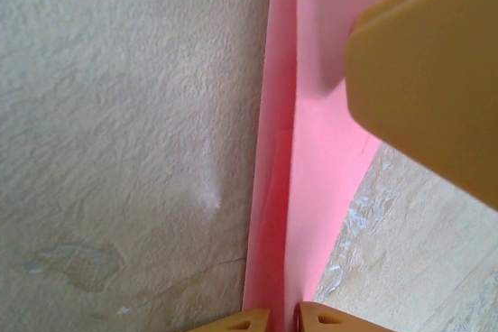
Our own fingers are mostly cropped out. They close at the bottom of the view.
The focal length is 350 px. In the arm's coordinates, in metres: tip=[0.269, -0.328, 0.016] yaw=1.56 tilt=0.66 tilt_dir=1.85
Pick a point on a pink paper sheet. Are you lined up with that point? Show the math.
Pink paper sheet: pixel (316, 153)
Where the gripper would land if lowered vertically: (280, 318)
Gap right in the picture ≈ 0.009 m
Gap up in the picture ≈ 0.044 m
Picture right, in the arm's axes = (cos(yaw), sin(yaw)) = (cos(1.56), sin(1.56)) = (0.011, 1.000)
Picture up, in the arm's axes = (-sin(yaw), cos(yaw)) = (-1.000, 0.011)
Move = gap right × picture right + gap up × picture up = 0.009 × (0.011, 1.000) + 0.044 × (-1.000, 0.011) = (-0.044, 0.009) m
Goal = tip + move = (0.269, -0.328) + (-0.044, 0.009) = (0.225, -0.319) m
Length of the move = √((-0.044)² + 0.009²) = 0.045 m
Lined up (within 0.02 m)? 0.045 ≥ 0.02, so no
